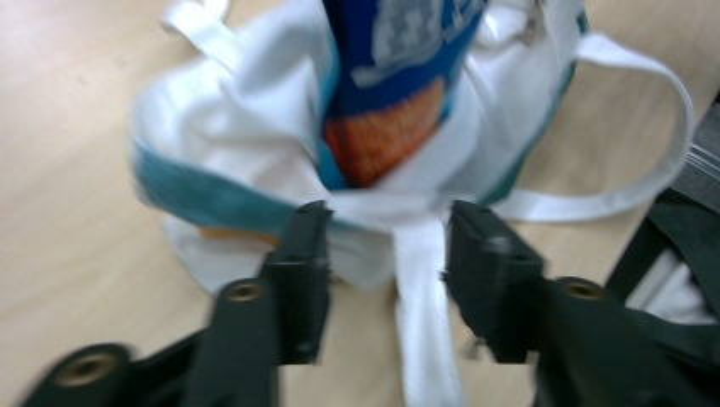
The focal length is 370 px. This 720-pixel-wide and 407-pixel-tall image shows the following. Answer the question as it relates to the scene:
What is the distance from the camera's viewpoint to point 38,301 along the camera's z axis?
21.8 centimetres

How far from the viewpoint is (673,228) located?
1.077 feet

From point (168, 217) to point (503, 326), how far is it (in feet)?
0.76

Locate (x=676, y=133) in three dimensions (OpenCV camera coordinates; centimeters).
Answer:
(26.5, -5.9, 30.6)

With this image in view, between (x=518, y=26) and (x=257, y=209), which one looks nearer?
(x=257, y=209)

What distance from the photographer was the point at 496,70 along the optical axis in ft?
0.92

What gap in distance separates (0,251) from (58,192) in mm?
47

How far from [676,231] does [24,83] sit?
566mm

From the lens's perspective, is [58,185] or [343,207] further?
[58,185]

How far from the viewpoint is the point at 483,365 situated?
0.22 metres

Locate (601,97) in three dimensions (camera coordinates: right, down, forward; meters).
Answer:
(0.220, -0.097, 0.333)

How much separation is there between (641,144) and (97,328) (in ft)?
1.38

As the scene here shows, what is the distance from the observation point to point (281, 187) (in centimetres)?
19.4

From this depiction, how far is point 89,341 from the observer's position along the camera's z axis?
210mm

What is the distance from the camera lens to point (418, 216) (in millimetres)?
192

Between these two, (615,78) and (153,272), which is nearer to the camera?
(153,272)

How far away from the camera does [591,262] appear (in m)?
0.26

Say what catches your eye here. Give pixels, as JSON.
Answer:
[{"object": "white-and-teal cloth bag", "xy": [255, 160]}]
